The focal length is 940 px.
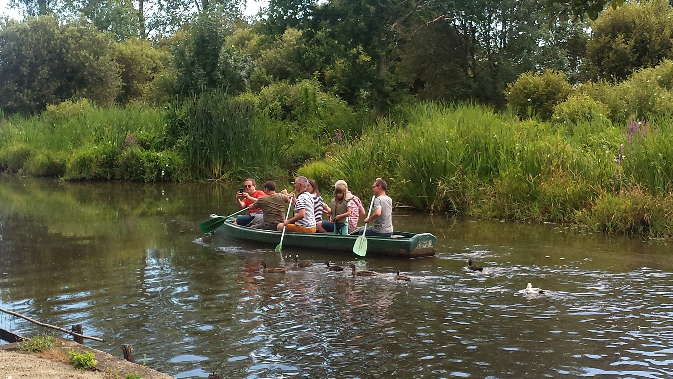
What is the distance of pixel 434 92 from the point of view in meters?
33.9

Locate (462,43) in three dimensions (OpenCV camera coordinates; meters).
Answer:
(4.37, -5.09, 33.37)

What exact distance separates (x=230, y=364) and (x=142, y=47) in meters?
38.2

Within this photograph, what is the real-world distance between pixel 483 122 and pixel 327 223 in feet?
20.6

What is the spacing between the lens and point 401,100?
3184 cm

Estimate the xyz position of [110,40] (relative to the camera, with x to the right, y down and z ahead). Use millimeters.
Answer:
(-10224, -6703, 41990)

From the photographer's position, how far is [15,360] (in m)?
7.79

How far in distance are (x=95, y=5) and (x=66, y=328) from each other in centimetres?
4423

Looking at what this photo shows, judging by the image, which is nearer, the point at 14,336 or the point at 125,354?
the point at 125,354

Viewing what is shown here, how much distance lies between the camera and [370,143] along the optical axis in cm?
2287

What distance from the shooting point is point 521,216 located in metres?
19.3

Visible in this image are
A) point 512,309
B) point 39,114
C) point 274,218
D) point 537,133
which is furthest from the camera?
point 39,114

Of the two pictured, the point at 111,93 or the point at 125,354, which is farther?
the point at 111,93

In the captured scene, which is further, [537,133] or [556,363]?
[537,133]

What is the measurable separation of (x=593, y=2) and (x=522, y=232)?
13.8 m

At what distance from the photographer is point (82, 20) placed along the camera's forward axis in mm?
41925

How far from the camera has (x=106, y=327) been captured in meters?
10.7

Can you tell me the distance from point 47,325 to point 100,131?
83.3ft

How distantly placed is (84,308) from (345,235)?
5.31 metres

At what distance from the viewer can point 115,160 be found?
3099cm

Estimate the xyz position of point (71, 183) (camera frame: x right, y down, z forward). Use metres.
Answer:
(-8.95, -0.21, 31.40)

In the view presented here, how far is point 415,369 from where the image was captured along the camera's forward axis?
895 centimetres

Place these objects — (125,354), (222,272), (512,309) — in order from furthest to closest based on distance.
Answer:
(222,272) → (512,309) → (125,354)
